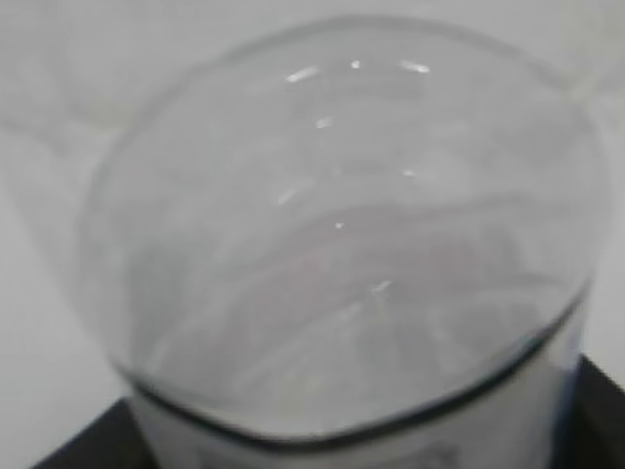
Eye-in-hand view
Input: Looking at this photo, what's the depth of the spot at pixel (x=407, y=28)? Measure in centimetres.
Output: 33.4 centimetres
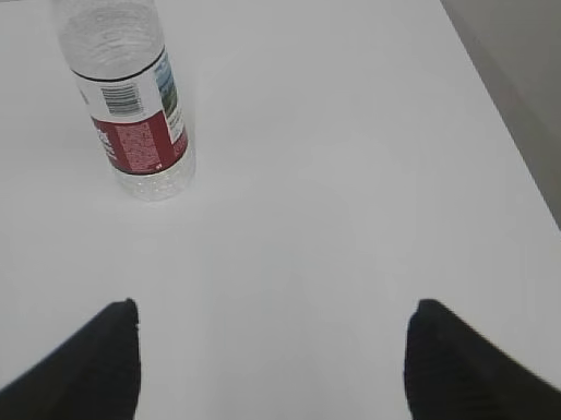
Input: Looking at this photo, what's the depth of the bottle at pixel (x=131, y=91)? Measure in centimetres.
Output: 33.3 centimetres
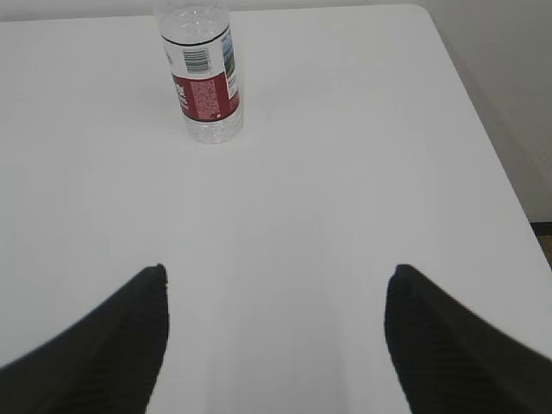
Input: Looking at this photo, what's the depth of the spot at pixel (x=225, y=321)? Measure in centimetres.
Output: 33.1 centimetres
